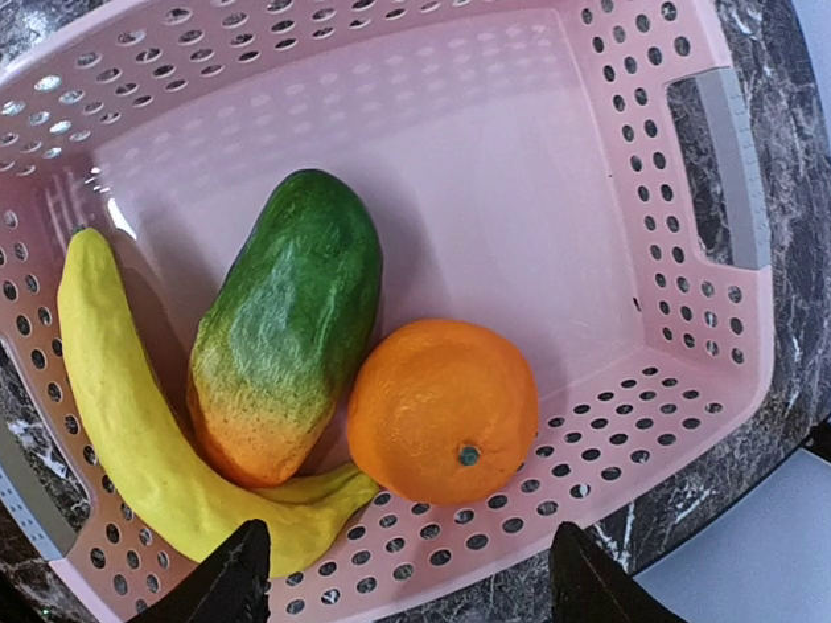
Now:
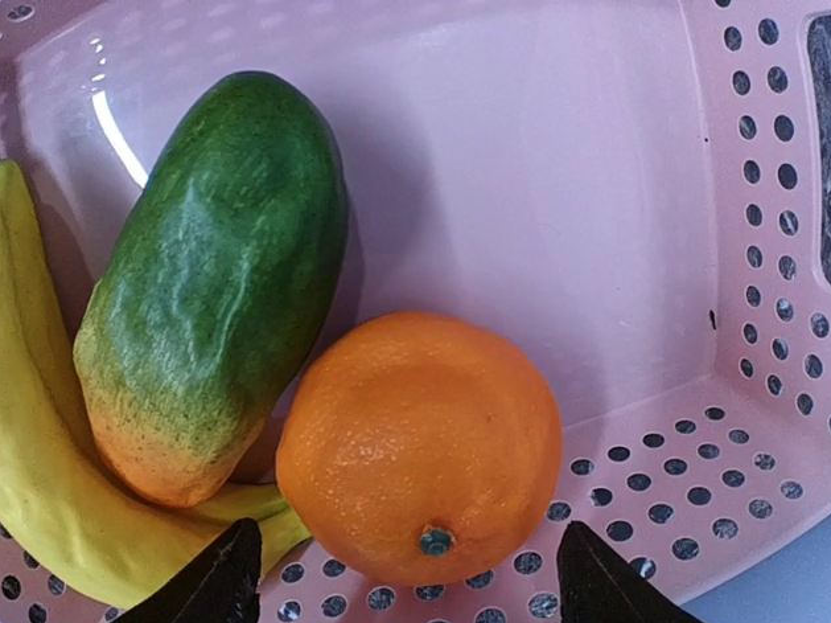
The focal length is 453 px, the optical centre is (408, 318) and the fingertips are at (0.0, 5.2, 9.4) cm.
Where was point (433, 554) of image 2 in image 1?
[469, 464]
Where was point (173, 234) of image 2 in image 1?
[281, 276]
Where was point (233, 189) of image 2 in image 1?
[321, 246]
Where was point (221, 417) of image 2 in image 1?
[318, 394]
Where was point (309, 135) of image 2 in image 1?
[359, 211]
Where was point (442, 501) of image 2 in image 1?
[469, 425]
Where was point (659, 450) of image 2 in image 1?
[611, 401]
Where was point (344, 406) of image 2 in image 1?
[399, 374]
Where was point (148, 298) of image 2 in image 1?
[265, 319]
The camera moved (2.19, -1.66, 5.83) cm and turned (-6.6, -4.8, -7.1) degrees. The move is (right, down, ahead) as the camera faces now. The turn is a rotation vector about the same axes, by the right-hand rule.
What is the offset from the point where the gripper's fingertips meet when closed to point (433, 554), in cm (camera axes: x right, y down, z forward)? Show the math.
In image 1: (469, 464)
Lens distortion: too large to triangulate
Depth by eye ≈ 8.8 cm
Right of the camera ≈ 0.5 cm
Down from the camera ≈ 5.1 cm
From the fingertips = (right, down, depth) - fingertips = (0.5, 5.1, 8.8) - (0.0, 5.2, 9.4) = (0.5, -0.1, -0.6) cm
Is that point where the fingertips would close? yes
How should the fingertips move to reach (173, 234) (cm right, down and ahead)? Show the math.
In image 1: (281, 276)
Lens distortion: too large to triangulate
Depth by eye ≈ 8.1 cm
Right of the camera ≈ -4.7 cm
Down from the camera ≈ -1.7 cm
From the fingertips = (right, down, depth) - fingertips = (-4.7, -1.7, 8.1) - (0.0, 5.2, 9.4) = (-4.7, -6.9, -1.3) cm
Is that point where the fingertips would close? no
